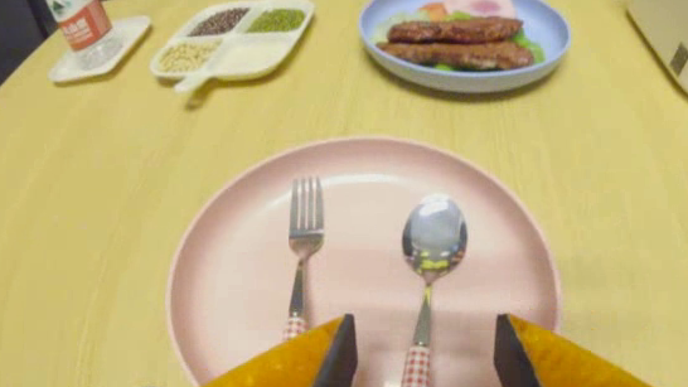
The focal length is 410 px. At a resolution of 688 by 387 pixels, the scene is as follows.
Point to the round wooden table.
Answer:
(51, 226)

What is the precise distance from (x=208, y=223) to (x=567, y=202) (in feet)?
0.719

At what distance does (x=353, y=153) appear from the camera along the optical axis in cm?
25.5

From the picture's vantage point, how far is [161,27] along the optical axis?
1.540 feet

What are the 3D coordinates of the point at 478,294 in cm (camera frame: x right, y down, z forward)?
(6.6, 6.2, 19.7)

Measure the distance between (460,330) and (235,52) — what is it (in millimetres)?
340

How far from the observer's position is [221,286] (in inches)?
8.57

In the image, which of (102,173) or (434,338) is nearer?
(434,338)

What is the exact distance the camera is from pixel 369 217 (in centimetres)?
23.9

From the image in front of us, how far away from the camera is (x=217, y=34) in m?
0.394

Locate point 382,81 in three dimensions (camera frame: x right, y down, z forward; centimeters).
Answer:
(3.1, -11.0, 33.5)

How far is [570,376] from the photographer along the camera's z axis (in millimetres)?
91

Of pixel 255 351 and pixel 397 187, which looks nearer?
pixel 255 351

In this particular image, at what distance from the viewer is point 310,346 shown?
0.423ft

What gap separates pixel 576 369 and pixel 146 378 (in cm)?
21.3

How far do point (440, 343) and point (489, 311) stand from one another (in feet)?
0.103

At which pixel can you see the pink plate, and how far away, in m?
(228, 277), 0.222 m

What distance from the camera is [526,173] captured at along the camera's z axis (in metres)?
0.250

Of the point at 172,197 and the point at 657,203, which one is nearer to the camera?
the point at 657,203

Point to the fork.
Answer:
[301,245]

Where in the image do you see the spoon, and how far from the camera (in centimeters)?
[426,304], 19.7 centimeters
